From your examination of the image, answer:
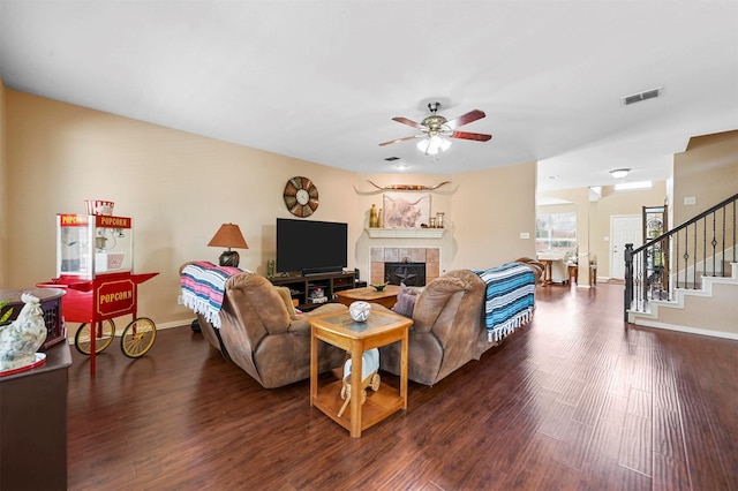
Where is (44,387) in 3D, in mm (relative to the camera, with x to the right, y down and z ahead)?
(-1175, 515, 1091)

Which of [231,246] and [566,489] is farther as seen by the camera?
[231,246]

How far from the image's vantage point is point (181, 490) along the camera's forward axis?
1.42 meters

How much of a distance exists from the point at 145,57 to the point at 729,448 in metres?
4.76

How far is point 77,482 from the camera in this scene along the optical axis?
1.45m

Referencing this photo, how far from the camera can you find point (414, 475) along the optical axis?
1.52 metres

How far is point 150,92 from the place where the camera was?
301 cm

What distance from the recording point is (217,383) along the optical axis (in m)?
2.48

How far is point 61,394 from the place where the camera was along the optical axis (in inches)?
44.6

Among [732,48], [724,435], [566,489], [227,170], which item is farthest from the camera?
[227,170]

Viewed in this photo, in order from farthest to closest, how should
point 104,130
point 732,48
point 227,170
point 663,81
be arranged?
point 227,170 > point 104,130 > point 663,81 > point 732,48

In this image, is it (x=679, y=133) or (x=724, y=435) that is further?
(x=679, y=133)

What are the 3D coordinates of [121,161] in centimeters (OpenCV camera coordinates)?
(-294, -99, 358)

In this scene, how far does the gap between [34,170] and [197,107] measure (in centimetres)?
174

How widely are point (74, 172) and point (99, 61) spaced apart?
1464 mm

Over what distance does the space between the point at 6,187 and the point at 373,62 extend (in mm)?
3745

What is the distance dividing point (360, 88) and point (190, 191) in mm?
2785

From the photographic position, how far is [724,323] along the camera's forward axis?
12.3 ft

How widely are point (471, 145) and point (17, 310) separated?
16.0 ft

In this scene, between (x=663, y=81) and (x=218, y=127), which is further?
(x=218, y=127)

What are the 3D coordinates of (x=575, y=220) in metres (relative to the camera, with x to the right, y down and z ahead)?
(6.06, -0.73, 8.83)

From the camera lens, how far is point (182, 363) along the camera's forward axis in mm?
2859

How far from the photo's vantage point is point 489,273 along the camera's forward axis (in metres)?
2.46
